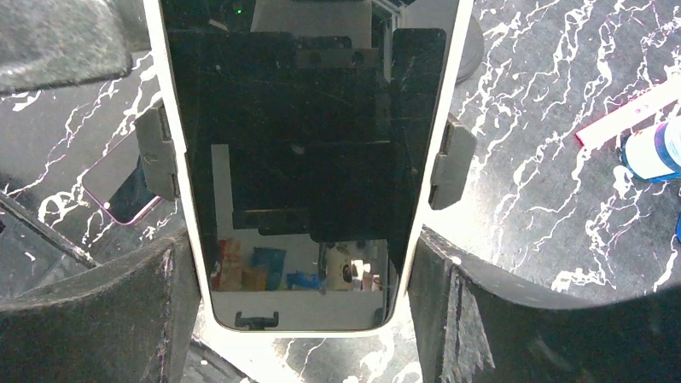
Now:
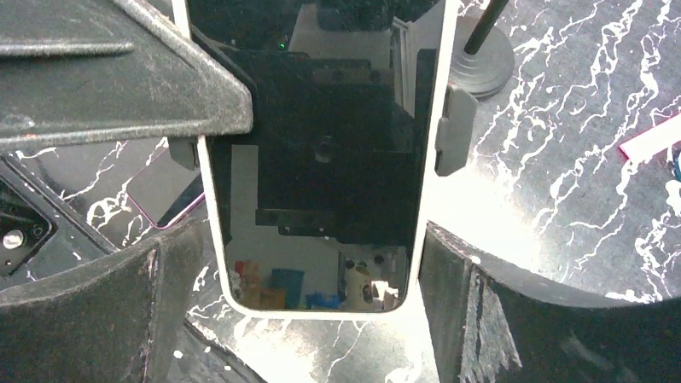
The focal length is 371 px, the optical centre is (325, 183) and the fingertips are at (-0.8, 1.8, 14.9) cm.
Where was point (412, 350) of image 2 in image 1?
[385, 334]
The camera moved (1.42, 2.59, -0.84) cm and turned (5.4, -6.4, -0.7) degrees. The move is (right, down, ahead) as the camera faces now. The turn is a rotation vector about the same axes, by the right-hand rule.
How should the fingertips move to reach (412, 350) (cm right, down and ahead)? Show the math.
Same point in image 1: (385, 334)
Lens distortion: small
Without the rotation = (385, 334) rotated by (-5.4, 6.4, 0.7) degrees = (430, 382)
Shift in y = 382 - 350 = 32 px
Pixels from centre = 382 - 183 = 199 px
Depth = (focal length * move down - pixels from centre * move ahead) / shift = (371 * 2.59 - 199 * (-0.84)) / 32 = (960.89 - (-167.16)) / 32 = 1128.05 / 32 = 35.3 cm
Right of the camera = (x - centre x) * depth / focal length = (412 - 325) * 35.3 / 371 = 8.3 cm
Down from the camera = (y - centre y) * depth / focal length = (350 - 183) * 35.3 / 371 = 15.9 cm
Offset = (right, down, depth) - fingertips = (8.3, 15.9, 35.3) - (-0.8, 1.8, 14.9) = (9.1, 14.1, 20.4) cm
Would the fingertips close on that exact spot? no
